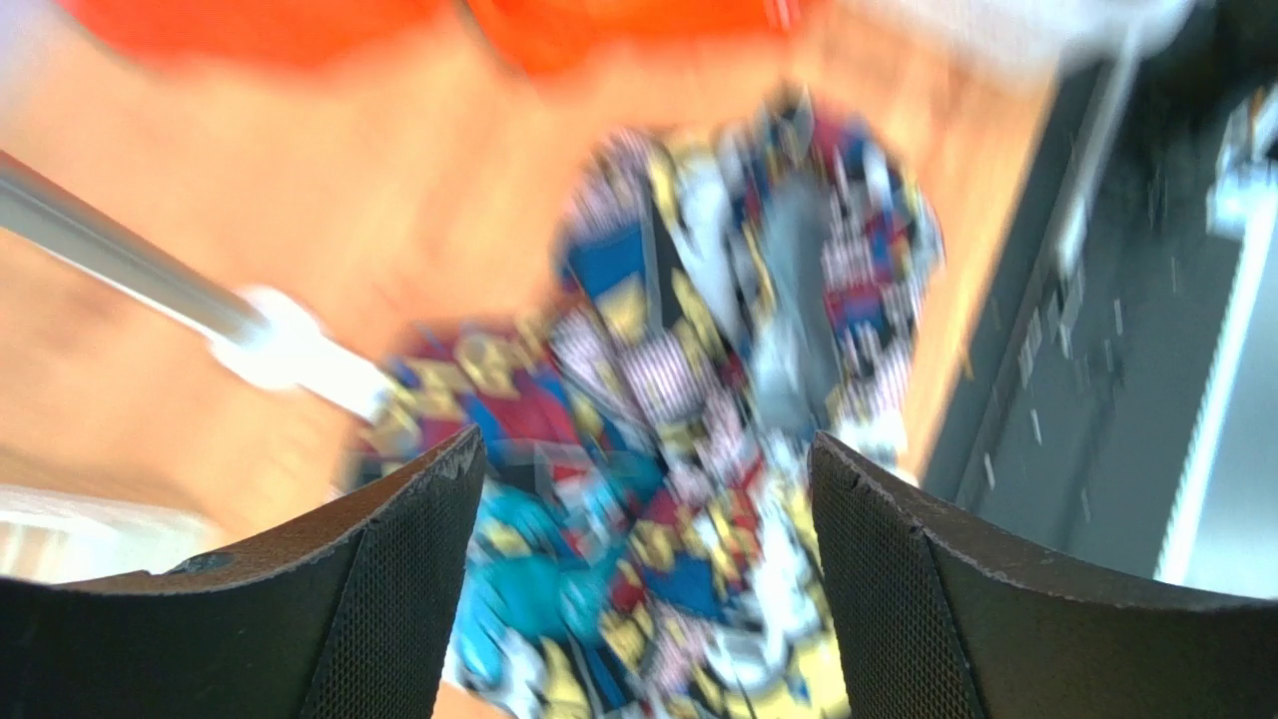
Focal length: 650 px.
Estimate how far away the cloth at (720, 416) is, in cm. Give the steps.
Real size ≈ 30.9 cm
Edge pixels: (405, 354), (891, 451)
Apparent size = sqrt((891 - 405)^2 + (451 - 354)^2) = 496 px
Distance = focal length * real size / apparent size = 650 * 30.9 / 496 = 40.5 cm
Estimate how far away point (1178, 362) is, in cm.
42.3
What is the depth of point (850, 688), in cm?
11.7
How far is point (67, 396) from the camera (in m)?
0.420
